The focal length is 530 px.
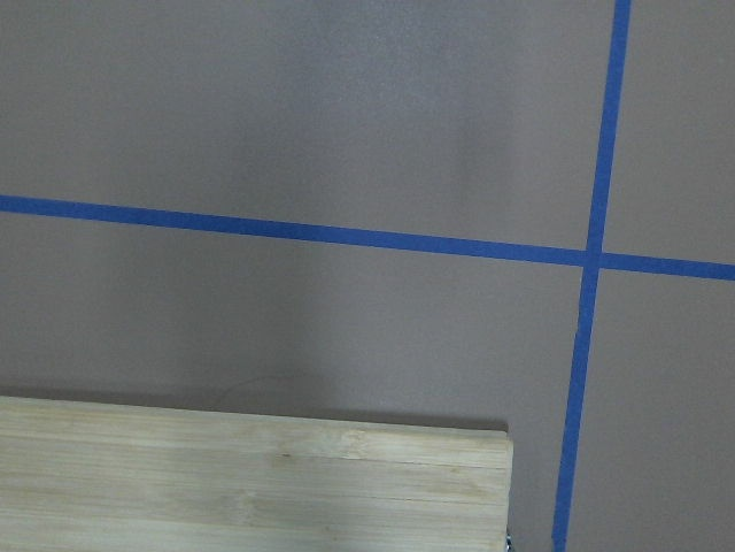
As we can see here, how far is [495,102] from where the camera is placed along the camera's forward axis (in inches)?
13.01

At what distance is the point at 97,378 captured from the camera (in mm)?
335

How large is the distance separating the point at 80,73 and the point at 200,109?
7.6 cm

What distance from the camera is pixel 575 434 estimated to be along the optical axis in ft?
1.119

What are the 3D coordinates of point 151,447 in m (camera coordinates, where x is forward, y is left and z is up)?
(0.322, 0.132, -0.105)

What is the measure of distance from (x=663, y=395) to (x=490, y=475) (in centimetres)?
12.4

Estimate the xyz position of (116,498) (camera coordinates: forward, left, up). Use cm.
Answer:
(32.3, 15.4, -13.6)

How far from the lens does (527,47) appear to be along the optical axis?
1.080 ft

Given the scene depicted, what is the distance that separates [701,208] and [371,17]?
239mm

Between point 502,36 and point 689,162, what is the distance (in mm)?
142

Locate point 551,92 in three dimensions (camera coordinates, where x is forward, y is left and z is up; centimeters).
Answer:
(33.1, -11.4, 11.3)

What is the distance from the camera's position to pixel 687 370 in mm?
340

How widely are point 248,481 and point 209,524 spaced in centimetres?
3.6

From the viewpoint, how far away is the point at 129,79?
1.072ft

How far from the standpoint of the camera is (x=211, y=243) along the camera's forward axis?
33.3 centimetres

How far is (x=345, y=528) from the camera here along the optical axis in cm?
32.5

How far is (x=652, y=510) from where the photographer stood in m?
0.344

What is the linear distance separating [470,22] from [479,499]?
11.60 inches
